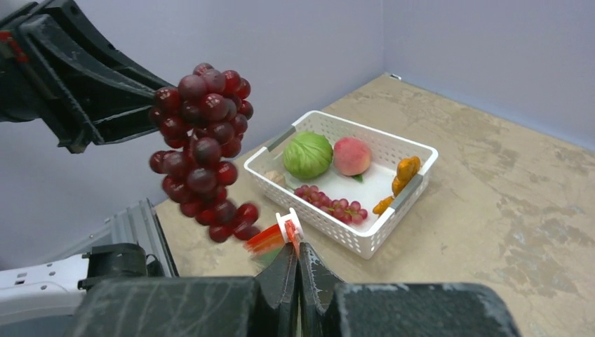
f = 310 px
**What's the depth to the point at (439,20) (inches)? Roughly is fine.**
Approximately 27 in.

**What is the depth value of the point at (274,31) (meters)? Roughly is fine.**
About 0.68 m from the camera.

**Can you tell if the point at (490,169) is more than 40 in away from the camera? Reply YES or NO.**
NO

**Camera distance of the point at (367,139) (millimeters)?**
Approximately 599 mm.

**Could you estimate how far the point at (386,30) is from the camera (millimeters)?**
Roughly 823 mm from the viewpoint.

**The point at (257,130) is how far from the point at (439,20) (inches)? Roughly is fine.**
Somewhere around 19 in.

